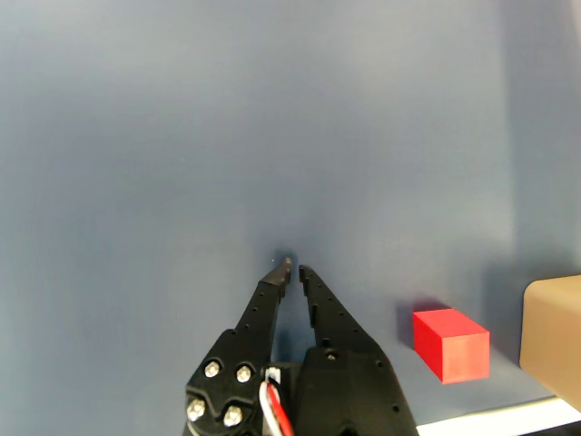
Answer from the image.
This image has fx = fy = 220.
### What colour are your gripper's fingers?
Black

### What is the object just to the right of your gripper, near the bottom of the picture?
It is a small red block.

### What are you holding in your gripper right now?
I'm not holding anything.

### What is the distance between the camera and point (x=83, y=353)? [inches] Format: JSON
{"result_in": 6.3}

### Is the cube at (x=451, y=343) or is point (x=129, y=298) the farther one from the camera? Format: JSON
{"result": "point (x=129, y=298)"}

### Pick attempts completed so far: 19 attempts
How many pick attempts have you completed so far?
19 attempts

